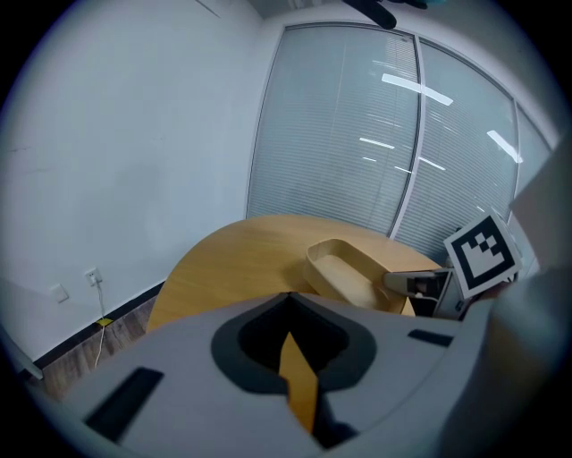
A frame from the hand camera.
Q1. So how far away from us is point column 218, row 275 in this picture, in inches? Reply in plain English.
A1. From where the picture was taken, point column 218, row 275 is about 8.4 in away.

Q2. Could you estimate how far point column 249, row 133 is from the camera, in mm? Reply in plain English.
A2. The distance from the camera to point column 249, row 133 is 802 mm.

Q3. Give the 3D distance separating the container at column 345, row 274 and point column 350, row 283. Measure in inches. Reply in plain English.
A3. The actual distance between the container at column 345, row 274 and point column 350, row 283 is close to 0.8 in.

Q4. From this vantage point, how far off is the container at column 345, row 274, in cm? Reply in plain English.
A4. The estimated depth of the container at column 345, row 274 from the camera is 23.5 cm.

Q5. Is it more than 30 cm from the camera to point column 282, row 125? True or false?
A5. True

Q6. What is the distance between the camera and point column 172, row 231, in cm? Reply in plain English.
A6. The camera is separated from point column 172, row 231 by 66.8 cm.

